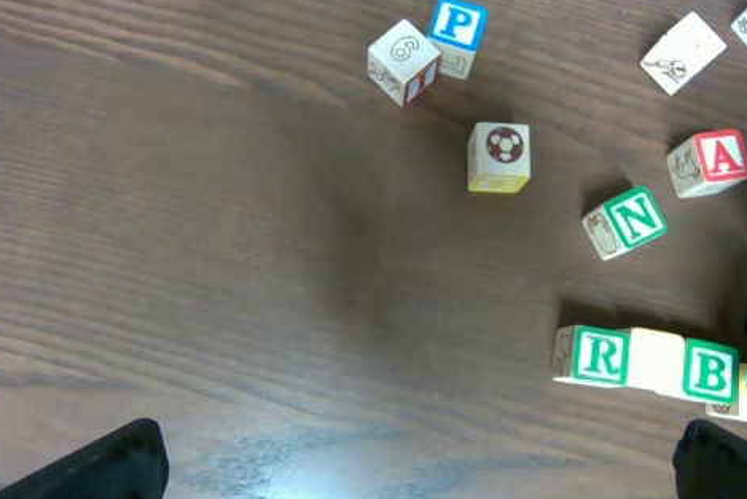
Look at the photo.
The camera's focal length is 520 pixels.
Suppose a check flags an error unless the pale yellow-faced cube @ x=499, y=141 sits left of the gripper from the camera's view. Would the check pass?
no

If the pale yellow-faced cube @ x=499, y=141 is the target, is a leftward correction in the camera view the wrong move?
yes

